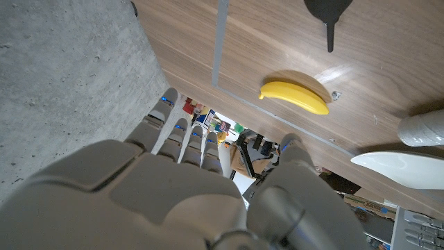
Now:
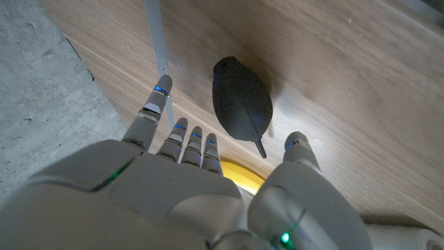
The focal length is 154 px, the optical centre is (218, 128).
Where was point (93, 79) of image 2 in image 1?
[136, 16]
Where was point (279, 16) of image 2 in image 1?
out of view
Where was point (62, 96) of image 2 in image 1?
[116, 33]
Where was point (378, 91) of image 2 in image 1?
out of view
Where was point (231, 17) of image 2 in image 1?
out of view
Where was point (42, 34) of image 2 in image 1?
out of view
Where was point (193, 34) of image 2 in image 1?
out of view
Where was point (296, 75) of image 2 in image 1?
out of view
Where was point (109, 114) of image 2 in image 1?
[149, 58]
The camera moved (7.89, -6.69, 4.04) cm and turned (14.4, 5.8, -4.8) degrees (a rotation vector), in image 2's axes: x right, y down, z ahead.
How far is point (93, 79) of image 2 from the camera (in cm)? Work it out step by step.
Same point in image 1: (136, 16)
Lens distortion: small, but non-square pixels can throw off triangulation
Estimated depth: about 37.7 cm
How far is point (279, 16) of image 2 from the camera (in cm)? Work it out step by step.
Same point in image 1: out of view, so can't triangulate
Estimated depth: about 10.5 cm
